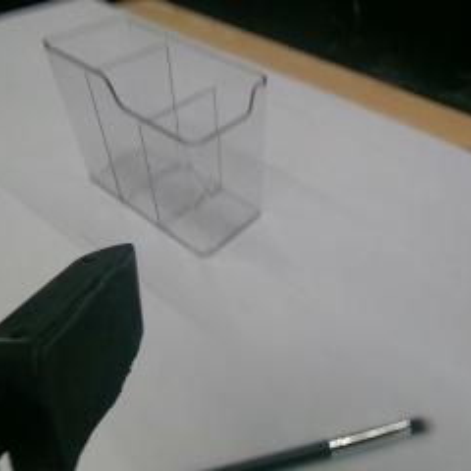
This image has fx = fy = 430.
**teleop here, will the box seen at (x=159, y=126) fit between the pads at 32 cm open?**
Yes.

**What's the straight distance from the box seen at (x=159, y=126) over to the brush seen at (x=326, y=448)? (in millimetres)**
~179 mm

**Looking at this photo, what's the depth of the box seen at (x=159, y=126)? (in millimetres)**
I'd say 223 mm.

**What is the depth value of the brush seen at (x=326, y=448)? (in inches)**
The camera is 7.8 in from the brush seen at (x=326, y=448).

